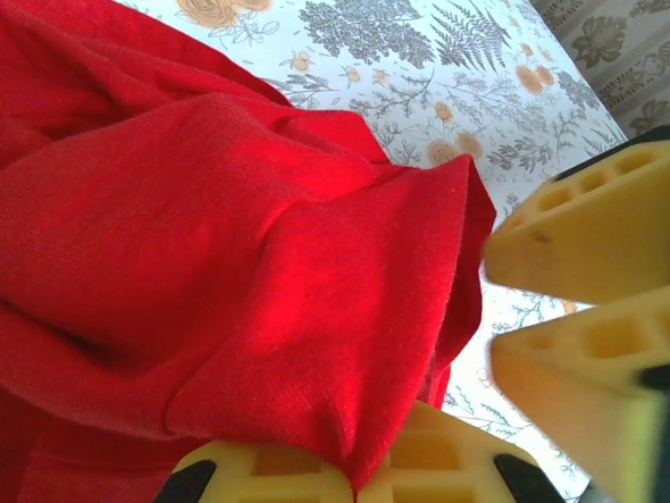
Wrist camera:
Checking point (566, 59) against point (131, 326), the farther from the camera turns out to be point (566, 59).
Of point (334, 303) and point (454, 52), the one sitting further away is point (454, 52).
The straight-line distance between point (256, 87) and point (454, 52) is 27 cm.
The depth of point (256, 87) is 26 cm.
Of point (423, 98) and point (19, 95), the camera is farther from point (423, 98).
